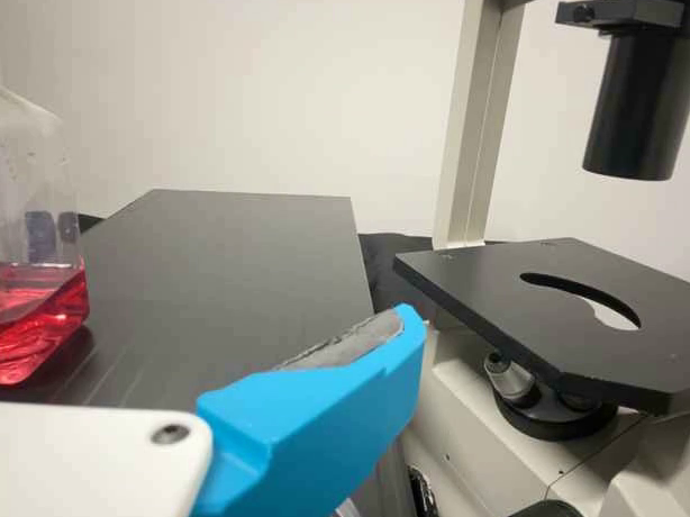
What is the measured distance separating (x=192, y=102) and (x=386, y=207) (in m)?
0.391

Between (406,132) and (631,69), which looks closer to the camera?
(631,69)

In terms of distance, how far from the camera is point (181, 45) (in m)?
0.827

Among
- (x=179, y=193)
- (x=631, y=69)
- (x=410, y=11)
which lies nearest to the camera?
(x=631, y=69)

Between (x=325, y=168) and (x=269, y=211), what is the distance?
1.257 ft

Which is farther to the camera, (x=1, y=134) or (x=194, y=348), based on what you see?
(x=194, y=348)

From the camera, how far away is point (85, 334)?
28.0cm

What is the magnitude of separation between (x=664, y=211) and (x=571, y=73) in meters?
0.314

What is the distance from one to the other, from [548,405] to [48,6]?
3.075 feet

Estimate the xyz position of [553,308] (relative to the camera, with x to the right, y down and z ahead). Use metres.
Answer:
(0.122, 0.029, 0.286)

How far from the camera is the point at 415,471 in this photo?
348 mm

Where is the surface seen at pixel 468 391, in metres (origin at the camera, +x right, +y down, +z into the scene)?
(0.088, 0.095, 0.352)

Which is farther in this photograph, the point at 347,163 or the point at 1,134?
the point at 347,163

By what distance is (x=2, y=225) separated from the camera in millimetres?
212

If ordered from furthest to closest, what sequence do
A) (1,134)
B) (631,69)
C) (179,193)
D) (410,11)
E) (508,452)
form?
(410,11)
(179,193)
(508,452)
(631,69)
(1,134)

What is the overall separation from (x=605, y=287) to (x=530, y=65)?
651 mm

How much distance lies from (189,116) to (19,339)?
71.2 centimetres

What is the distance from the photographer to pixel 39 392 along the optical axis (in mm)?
231

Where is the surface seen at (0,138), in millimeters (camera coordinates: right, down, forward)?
(-141, -49, 205)

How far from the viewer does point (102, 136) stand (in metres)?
0.883

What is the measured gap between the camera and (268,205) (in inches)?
22.36

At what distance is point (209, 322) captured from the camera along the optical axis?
11.80 inches

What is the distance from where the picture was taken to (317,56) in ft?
2.745
